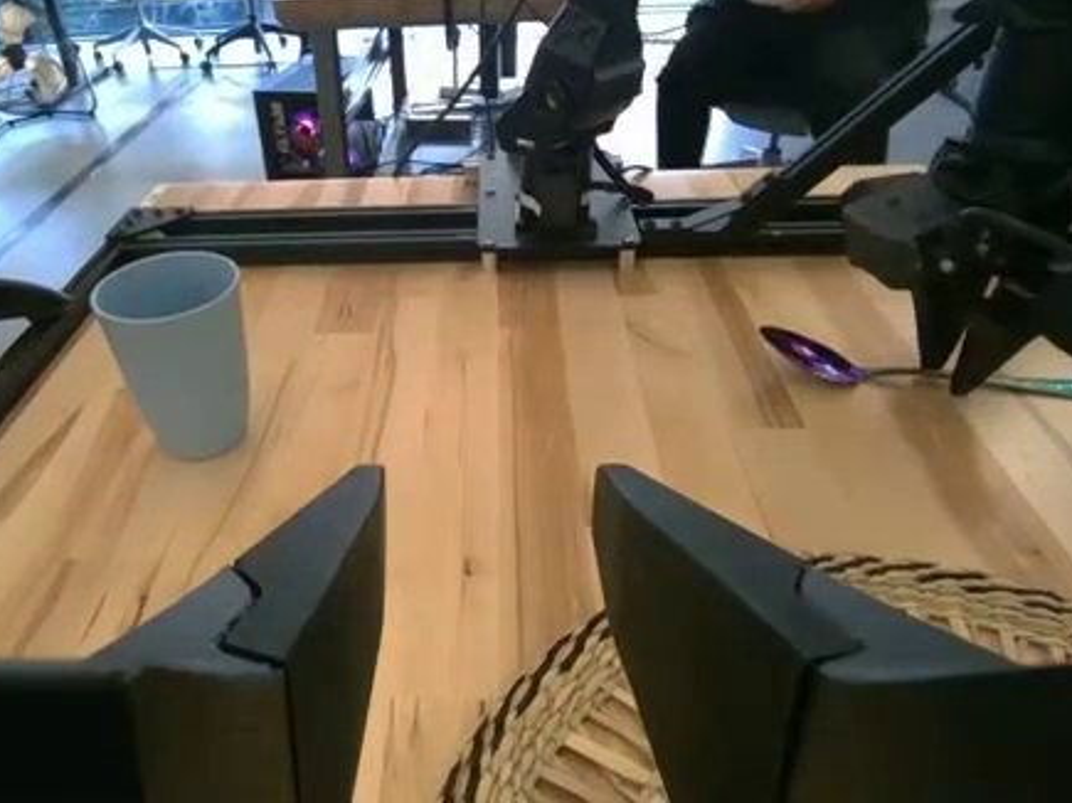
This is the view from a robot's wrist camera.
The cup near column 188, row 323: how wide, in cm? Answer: I'd say 6.8 cm.
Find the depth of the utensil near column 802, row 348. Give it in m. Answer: Maybe 0.513 m.
